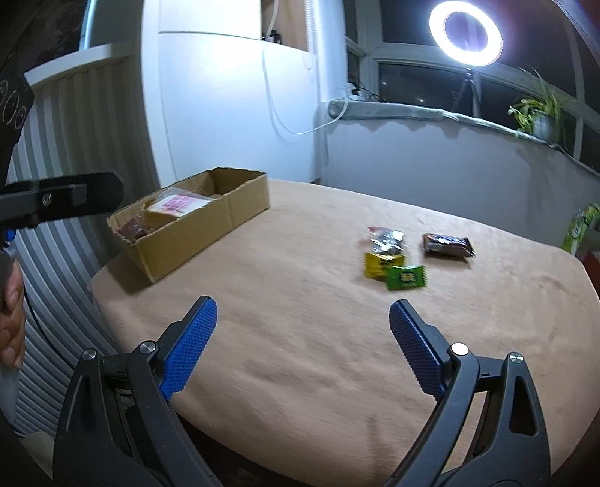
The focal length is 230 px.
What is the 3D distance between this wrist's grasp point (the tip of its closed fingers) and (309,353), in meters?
0.076

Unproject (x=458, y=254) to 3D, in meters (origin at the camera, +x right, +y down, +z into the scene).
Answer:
(0.214, 0.024, 0.261)

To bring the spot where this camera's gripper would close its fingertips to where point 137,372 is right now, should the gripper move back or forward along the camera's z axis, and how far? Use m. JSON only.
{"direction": "back", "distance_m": 0.079}

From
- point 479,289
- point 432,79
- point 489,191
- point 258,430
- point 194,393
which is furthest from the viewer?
point 432,79

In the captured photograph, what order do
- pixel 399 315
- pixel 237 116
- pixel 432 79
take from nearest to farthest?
pixel 399 315 < pixel 237 116 < pixel 432 79

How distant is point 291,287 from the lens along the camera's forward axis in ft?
0.800

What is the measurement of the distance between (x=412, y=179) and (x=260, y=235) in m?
0.651

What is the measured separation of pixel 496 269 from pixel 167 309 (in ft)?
1.390

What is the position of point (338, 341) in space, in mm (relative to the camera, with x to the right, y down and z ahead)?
(32, 90, 184)

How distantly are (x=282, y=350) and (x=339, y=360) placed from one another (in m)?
0.049

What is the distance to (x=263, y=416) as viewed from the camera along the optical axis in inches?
5.03

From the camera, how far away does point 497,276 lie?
224 millimetres

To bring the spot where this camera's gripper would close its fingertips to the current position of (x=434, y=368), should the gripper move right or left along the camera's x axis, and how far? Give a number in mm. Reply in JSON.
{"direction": "right", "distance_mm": 45}

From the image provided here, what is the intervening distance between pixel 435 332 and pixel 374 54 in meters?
1.672

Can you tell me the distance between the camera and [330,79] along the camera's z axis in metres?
0.798

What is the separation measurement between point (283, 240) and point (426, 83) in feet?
4.935

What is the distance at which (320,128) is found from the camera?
825 millimetres

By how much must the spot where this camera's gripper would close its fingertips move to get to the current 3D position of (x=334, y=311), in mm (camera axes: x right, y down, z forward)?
(32, 35, 84)

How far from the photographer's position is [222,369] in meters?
0.161

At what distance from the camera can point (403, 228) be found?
337 mm

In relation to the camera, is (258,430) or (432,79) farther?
(432,79)

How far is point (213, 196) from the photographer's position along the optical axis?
47.6 cm

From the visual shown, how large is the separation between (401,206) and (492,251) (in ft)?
0.624

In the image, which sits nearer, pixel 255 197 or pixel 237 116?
pixel 255 197

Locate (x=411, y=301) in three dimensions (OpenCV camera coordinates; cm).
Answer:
(11.6, 6.8, 21.5)

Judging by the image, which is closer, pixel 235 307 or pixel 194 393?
pixel 194 393

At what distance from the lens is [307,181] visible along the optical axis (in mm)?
887
